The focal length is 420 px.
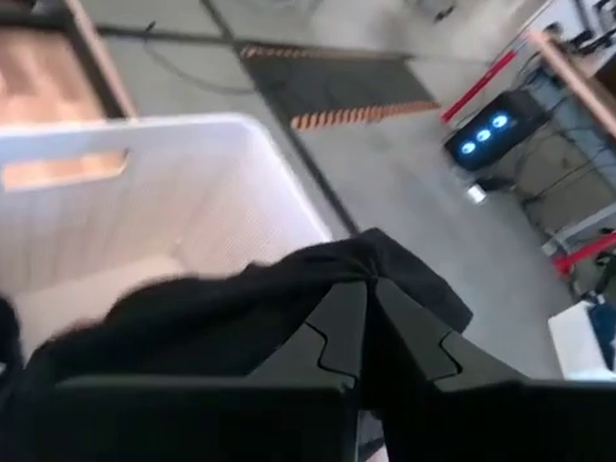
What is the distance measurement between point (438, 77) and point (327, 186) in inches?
73.57

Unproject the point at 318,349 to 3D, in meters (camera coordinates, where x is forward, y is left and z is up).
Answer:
(0.065, -0.002, -0.019)

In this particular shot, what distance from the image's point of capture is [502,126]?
2.311 meters

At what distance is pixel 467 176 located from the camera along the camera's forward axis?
2637 mm

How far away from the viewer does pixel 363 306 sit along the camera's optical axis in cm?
8.3

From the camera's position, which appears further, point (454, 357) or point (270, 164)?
point (270, 164)

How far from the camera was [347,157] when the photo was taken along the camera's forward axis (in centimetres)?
208.9

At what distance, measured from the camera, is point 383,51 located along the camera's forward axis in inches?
116.17

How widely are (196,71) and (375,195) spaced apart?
1.000m

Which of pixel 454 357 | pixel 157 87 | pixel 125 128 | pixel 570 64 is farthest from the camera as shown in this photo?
pixel 570 64

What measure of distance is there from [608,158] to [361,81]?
1.615 meters

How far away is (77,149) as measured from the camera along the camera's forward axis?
0.283 meters

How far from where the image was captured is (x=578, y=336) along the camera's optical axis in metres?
2.076

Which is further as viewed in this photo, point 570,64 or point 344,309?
point 570,64

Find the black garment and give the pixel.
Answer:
[359, 262]

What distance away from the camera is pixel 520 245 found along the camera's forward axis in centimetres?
254.7

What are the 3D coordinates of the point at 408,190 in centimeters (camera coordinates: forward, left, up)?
(222.2, -54.2, 21.7)

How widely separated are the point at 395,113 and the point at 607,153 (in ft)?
4.390
